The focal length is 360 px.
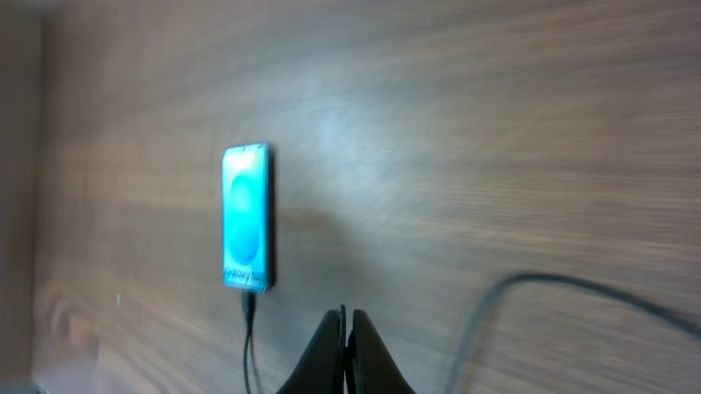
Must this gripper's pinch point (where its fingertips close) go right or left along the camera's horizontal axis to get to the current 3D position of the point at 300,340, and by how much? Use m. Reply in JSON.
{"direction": "left", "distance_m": 0.043}

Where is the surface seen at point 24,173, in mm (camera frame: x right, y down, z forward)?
(-682, -47, 744)

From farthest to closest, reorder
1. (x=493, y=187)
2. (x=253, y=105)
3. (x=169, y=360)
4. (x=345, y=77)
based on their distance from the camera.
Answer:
(x=169, y=360) > (x=253, y=105) > (x=345, y=77) > (x=493, y=187)

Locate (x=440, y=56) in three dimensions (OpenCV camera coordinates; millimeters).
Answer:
(69, -102, 259)

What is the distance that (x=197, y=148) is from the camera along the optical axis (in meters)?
0.426

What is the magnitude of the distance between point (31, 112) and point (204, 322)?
2.240 ft

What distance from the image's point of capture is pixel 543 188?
8.67 inches

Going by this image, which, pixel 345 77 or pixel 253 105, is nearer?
pixel 345 77

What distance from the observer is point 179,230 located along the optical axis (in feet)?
1.459

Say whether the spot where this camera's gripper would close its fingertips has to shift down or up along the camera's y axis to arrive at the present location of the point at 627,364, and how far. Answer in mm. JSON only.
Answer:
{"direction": "down", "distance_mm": 59}

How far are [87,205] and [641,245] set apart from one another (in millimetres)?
738

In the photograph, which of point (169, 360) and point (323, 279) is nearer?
point (323, 279)

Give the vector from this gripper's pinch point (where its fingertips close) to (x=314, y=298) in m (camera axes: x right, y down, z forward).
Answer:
(-0.029, 0.058, 0.225)

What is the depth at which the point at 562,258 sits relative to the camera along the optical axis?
21.4 cm

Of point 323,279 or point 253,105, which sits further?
point 253,105

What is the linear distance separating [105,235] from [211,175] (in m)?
0.291

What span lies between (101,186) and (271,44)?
0.416 meters

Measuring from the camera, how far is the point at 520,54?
229 mm

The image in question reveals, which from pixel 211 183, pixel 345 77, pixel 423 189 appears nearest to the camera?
pixel 423 189

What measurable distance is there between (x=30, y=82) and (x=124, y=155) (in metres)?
0.428

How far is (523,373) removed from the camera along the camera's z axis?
0.225 meters

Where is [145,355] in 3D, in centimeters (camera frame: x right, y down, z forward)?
(-28.2, 22.3, 49.1)

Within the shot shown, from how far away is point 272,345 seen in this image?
0.349 m

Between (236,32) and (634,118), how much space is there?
370 millimetres

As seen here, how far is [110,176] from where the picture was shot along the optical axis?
0.560 m

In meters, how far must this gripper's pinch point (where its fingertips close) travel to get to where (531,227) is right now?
0.175

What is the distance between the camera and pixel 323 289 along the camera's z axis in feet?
1.033
